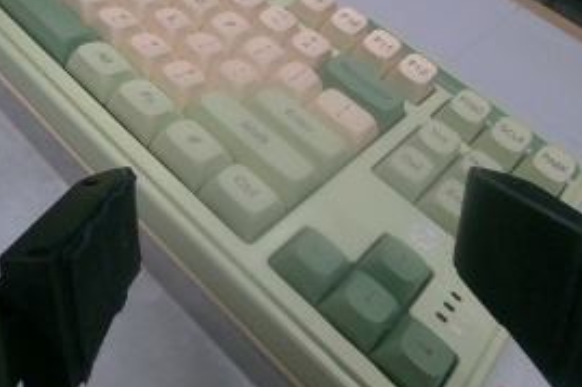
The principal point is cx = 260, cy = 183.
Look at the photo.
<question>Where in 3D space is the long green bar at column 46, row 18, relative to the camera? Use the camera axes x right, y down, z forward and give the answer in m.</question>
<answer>(-0.078, -0.060, 0.171)</answer>
